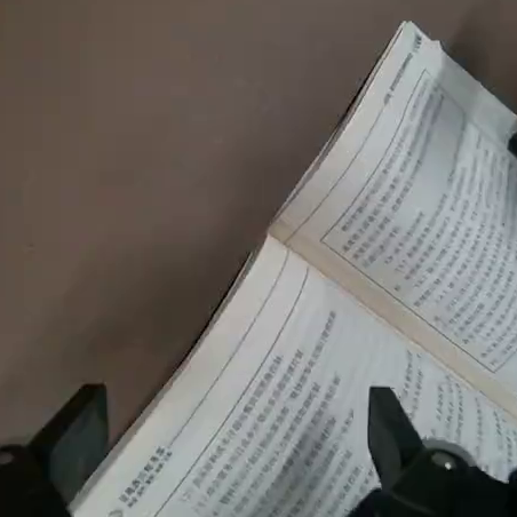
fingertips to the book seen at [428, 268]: 11.6 cm
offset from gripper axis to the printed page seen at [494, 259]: right: 12.6 cm, up: 3.6 cm
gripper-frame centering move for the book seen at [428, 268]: right: 8.8 cm, up: 3.3 cm
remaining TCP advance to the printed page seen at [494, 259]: 7.9 cm
